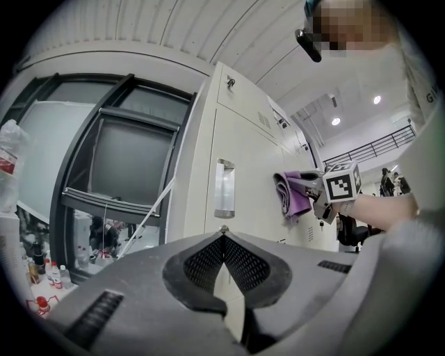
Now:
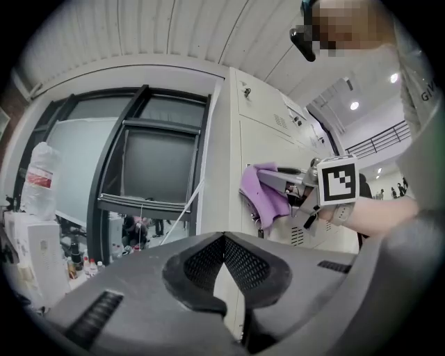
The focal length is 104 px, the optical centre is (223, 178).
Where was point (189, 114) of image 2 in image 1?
[171, 110]
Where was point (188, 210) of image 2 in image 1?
[157, 214]
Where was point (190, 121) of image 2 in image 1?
[171, 117]
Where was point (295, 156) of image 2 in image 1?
[279, 159]
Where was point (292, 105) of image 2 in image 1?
[277, 108]
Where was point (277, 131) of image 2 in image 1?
[260, 129]
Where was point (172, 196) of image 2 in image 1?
[140, 197]
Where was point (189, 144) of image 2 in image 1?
[166, 141]
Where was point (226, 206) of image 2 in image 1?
[183, 215]
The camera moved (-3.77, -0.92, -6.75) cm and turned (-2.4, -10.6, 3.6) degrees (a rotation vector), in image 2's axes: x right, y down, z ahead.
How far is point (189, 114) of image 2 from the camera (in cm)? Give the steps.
Match in image 1: (171, 110)
Lens distortion: too large to triangulate
Estimated depth: about 126.7 cm
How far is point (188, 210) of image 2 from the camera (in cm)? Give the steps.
Match in image 1: (157, 214)
Lens distortion: too large to triangulate
Estimated depth: about 82.9 cm
